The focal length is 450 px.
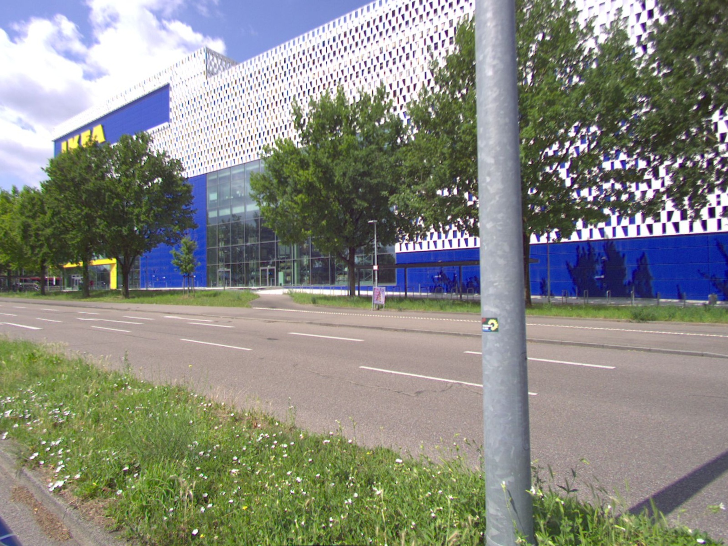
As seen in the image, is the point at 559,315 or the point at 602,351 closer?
the point at 602,351

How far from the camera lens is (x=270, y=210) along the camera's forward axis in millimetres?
29886

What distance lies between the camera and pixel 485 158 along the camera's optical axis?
81.1 inches

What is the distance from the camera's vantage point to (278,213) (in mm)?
30637

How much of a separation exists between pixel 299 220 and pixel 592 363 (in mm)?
20837

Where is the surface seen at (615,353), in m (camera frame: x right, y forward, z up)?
(6.00, 11.42, -1.87)

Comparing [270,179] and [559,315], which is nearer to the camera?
[559,315]

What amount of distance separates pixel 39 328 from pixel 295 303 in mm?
16910

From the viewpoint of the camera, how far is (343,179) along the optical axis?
29.2 m

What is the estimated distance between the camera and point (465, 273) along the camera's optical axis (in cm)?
3963

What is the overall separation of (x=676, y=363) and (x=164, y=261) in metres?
65.7

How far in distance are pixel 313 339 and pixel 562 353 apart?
6233mm

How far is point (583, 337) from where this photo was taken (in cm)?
1360

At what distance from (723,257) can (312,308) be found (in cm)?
2607

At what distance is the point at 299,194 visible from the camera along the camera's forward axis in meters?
26.9

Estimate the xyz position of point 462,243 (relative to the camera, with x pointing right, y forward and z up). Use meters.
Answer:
(8.39, 39.76, 2.44)

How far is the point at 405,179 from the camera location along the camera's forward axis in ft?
101

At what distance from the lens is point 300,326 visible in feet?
60.0

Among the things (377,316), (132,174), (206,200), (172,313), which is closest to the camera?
(377,316)

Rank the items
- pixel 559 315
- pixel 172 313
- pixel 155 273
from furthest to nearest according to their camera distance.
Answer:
pixel 155 273 > pixel 172 313 > pixel 559 315

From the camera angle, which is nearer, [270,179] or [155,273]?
[270,179]

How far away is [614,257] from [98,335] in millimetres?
33138

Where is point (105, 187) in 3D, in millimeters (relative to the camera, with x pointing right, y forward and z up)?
(-21678, 36524, 6988)
